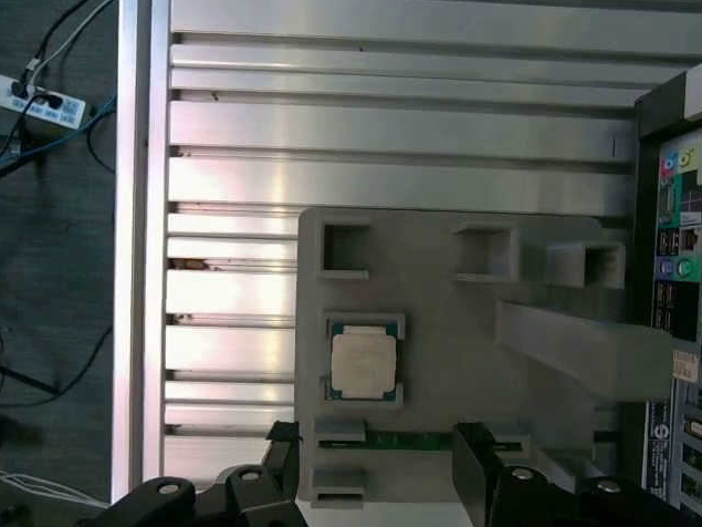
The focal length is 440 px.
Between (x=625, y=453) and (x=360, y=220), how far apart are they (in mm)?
252

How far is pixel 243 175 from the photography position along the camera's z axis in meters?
0.31

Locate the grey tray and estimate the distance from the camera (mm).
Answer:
[440, 330], 309 mm

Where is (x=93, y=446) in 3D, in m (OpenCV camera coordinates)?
(-0.676, 0.480, 1.129)

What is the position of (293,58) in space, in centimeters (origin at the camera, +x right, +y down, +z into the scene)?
(-4.1, -14.5, 31.0)

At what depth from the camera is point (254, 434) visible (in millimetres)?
313

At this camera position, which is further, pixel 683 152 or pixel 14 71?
pixel 14 71

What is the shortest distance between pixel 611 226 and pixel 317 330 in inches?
8.96

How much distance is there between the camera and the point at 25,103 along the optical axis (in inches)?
42.30

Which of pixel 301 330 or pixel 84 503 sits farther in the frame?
pixel 84 503

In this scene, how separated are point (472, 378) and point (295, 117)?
0.732 ft

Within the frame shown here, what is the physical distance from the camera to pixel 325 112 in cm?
31.1

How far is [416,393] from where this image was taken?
309mm

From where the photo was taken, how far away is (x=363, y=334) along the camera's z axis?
0.960ft

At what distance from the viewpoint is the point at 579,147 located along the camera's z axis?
316mm

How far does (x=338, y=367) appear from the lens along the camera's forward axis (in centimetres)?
29.1

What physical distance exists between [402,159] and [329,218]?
81mm

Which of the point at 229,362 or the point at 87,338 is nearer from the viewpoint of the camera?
the point at 229,362

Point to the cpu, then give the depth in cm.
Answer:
(364, 364), 29.2 cm
